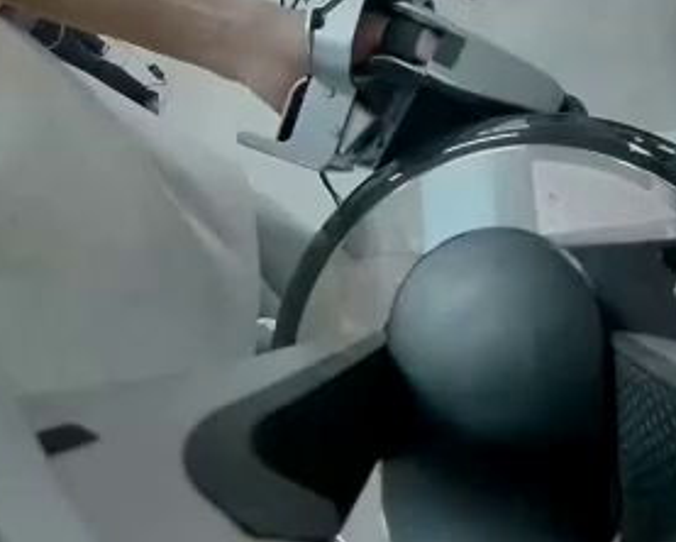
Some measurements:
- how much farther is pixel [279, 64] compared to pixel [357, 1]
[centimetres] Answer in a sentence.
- The difference in camera distance, pixel [279, 64] minus pixel [357, 1], is 4.9 cm.
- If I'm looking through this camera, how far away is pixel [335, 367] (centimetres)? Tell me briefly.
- The distance from the camera to pixel [335, 367] is 8.5 cm.
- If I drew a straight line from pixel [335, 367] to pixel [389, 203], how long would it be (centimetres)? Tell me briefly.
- Going straight from pixel [335, 367] to pixel [389, 203] covers 7.6 cm.
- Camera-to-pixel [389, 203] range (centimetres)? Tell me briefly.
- The depth at pixel [389, 203] is 14.2 cm.
